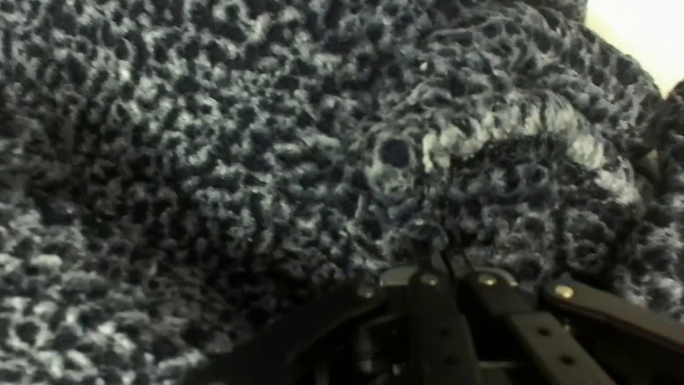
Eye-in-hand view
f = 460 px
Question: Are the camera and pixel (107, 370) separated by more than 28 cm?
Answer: No.

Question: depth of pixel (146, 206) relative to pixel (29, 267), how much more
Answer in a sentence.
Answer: The difference in camera distance, pixel (146, 206) minus pixel (29, 267), is 6.6 cm.

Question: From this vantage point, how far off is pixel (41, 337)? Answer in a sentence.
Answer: The image puts pixel (41, 337) at a depth of 16.6 cm.

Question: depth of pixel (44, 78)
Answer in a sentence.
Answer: The range from the camera to pixel (44, 78) is 23.0 cm.

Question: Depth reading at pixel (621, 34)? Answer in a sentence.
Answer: Pixel (621, 34) sits 23.0 cm from the camera.

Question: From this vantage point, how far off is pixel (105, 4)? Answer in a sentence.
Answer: From where the picture was taken, pixel (105, 4) is about 22.2 cm away.

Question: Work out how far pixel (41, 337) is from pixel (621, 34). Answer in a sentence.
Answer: The direct distance between pixel (41, 337) and pixel (621, 34) works out to 28.6 cm.

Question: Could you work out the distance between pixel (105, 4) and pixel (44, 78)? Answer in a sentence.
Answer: The distance from pixel (105, 4) to pixel (44, 78) is 4.8 cm.

